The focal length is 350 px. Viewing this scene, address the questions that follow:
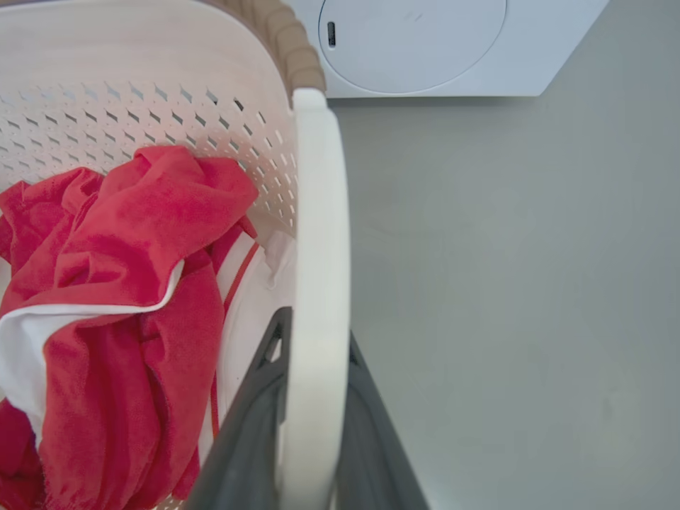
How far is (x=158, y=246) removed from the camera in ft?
0.399

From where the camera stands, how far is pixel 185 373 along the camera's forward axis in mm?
130

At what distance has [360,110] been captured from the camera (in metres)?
0.229

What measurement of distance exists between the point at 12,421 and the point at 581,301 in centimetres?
28.1

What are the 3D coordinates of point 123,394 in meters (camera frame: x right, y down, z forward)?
(-0.082, 0.053, 0.123)

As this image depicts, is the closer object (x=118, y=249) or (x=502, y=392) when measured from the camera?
(x=118, y=249)

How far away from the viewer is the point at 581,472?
189 mm

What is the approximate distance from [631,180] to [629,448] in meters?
0.147

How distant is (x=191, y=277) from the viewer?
0.450ft

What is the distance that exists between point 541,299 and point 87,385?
0.721 feet

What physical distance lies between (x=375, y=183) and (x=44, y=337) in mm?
182

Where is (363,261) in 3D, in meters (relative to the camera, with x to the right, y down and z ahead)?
(0.013, 0.004, 0.212)

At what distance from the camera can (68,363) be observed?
0.367 feet

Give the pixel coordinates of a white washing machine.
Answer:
[428,42]

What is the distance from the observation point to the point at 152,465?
131 mm

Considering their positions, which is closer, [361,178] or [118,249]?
[118,249]

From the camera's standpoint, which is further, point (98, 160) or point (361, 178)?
point (361, 178)

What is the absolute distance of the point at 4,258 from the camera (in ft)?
0.614
